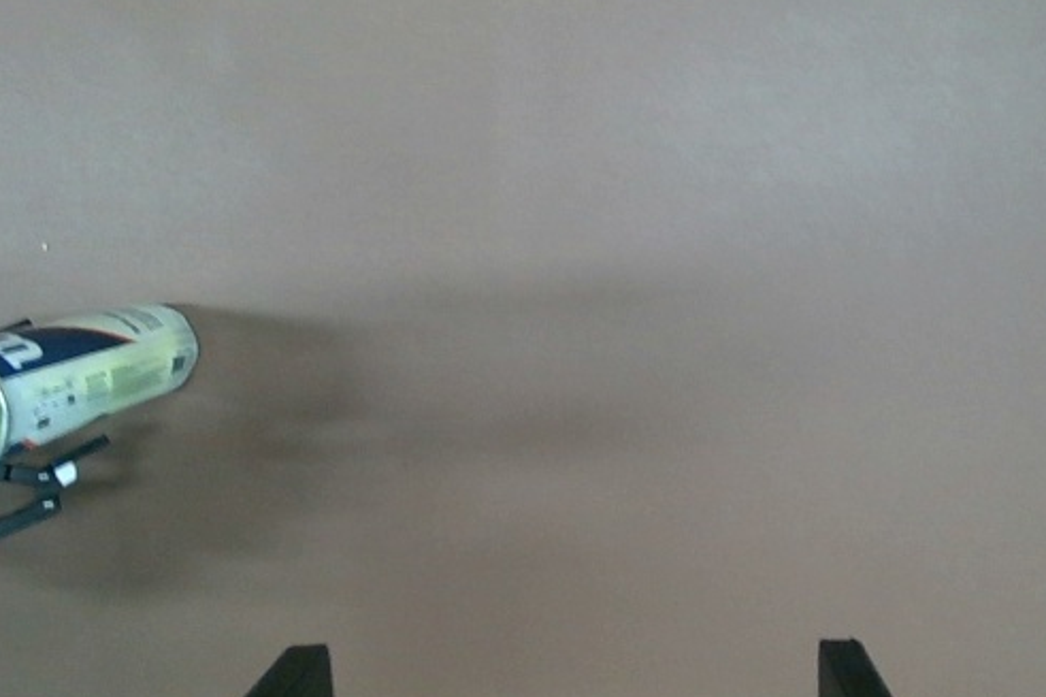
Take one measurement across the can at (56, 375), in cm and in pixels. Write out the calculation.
Physical size ≈ 6.8 cm
Edges: (36, 327), (79, 427)
Size in pixels = √((79 − 36)² + (427 − 327)²) = 109 px
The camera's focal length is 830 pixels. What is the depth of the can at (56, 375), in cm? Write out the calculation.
Distance from the camera = focal length × physical size ÷ size in pixels = 830 × 6.8 ÷ 109 = 51.8 cm
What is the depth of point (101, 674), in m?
0.735
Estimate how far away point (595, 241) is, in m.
0.631
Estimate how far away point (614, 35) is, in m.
0.600
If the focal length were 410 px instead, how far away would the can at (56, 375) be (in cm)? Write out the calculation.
Distance from the camera = focal length × physical size ÷ size in pixels = 410 × 6.8 ÷ 109 = 25.6 cm
